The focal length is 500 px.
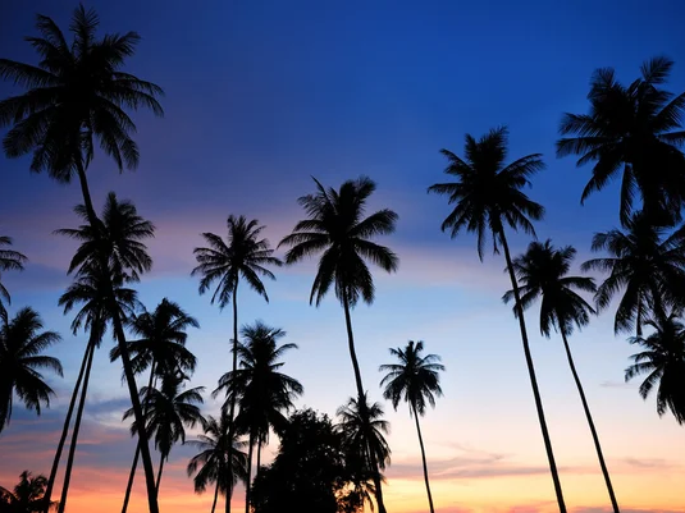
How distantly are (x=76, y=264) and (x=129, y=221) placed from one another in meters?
4.11

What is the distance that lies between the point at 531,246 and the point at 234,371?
2444cm

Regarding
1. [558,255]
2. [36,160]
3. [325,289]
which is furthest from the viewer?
[558,255]

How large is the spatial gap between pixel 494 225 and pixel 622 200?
6.64 meters

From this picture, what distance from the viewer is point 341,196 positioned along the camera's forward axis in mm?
31647

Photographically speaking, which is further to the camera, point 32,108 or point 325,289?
point 325,289

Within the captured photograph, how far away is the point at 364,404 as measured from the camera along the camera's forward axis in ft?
94.2

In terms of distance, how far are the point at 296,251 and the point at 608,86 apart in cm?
1945

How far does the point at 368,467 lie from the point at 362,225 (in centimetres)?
1471

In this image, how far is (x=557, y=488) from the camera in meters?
23.3

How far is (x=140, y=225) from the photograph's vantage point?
33225 mm

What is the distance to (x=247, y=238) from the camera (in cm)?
4004

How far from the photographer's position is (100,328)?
35977mm

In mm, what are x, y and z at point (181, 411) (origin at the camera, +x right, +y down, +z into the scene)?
(-15021, 14436, 47256)

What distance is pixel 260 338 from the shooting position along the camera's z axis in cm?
4099

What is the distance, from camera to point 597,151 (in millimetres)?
26281

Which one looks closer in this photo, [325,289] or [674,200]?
[674,200]

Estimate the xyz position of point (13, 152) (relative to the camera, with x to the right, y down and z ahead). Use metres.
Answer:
(-13.80, -4.35, 21.40)

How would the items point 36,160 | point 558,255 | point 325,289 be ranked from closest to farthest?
point 36,160, point 325,289, point 558,255

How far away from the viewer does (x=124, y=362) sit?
20.5m

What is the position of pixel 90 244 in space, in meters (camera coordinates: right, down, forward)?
(-15.89, -0.72, 32.07)

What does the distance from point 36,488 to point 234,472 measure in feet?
88.5

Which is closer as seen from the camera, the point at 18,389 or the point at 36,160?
the point at 36,160
